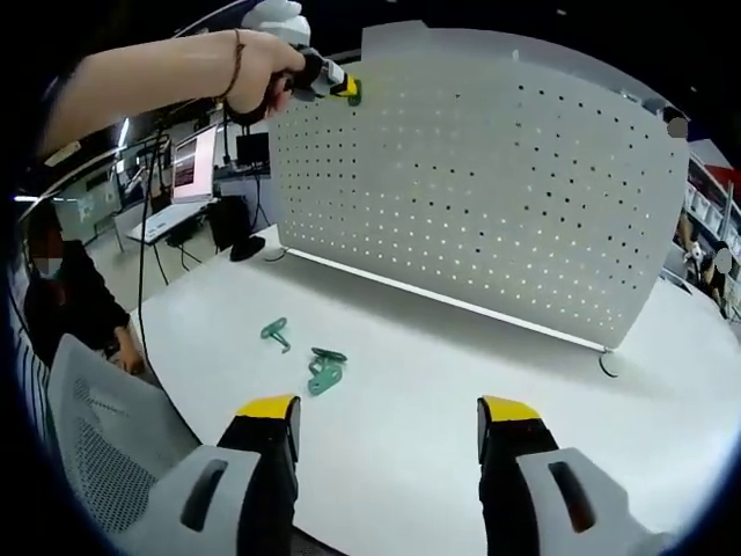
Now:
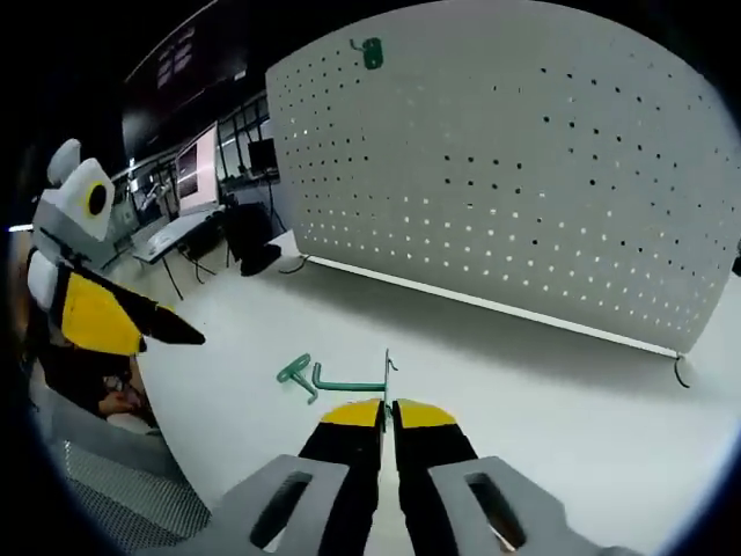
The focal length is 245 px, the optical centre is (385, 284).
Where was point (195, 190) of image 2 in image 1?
[190, 181]
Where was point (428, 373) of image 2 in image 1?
[383, 345]
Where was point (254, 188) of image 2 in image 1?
[238, 181]
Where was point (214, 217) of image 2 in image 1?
[208, 208]
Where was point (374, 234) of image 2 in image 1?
[349, 235]
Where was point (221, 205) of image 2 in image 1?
[214, 198]
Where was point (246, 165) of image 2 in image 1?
[231, 156]
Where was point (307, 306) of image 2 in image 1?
[288, 290]
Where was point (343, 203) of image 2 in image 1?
[326, 207]
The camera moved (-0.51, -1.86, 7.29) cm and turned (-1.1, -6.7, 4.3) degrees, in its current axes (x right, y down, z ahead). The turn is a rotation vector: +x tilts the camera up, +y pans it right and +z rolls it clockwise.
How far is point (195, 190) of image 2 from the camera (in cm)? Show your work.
Match in image 1: (190, 181)
Lens distortion: too large to triangulate
Estimated depth: about 54.5 cm
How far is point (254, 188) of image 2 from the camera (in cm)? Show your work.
Match in image 1: (238, 181)
Lens distortion: too large to triangulate
Estimated depth: about 222.9 cm
